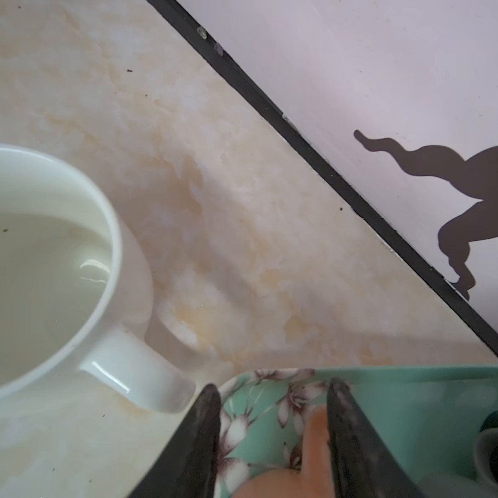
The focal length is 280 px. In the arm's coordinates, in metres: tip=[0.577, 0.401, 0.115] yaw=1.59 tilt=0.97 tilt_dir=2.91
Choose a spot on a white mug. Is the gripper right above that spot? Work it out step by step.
White mug: pixel (19, 286)
Spot straight below the gripper: (225, 391)
Offset right in the image ≈ -0.115 m
Offset up in the image ≈ 0.050 m
Image right, in the arm's axes = (cos(yaw), sin(yaw)) = (cos(1.59), sin(1.59)) = (-0.019, 1.000)
Image up, in the arm's axes = (-sin(yaw), cos(yaw)) = (-1.000, -0.019)
Move = offset right × image right + offset up × image up = -0.115 × (-0.019, 1.000) + 0.050 × (-1.000, -0.019) = (-0.048, -0.116) m
Target = tip + move = (0.577, 0.401) + (-0.048, -0.116) = (0.529, 0.285) m
Distance to move = √((-0.048)² + (-0.116)²) = 0.126 m
Lined up (within 0.02 m)? 0.126 ≥ 0.02, so no
